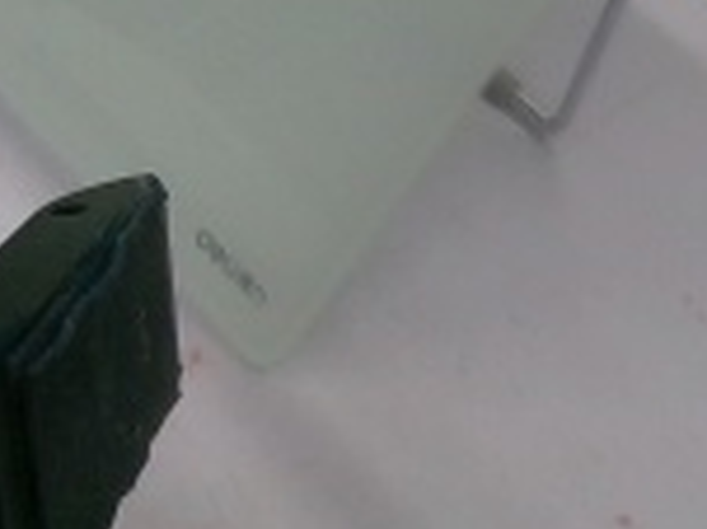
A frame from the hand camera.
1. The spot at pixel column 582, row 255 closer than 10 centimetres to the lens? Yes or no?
No
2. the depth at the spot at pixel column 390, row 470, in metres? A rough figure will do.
0.22 metres
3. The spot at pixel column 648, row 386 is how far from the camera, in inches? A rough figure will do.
10 inches
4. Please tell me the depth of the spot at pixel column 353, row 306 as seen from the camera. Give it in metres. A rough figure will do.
0.24 metres
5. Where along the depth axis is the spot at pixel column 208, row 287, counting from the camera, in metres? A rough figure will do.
0.23 metres
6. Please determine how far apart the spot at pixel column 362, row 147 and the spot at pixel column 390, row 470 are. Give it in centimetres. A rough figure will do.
7 centimetres
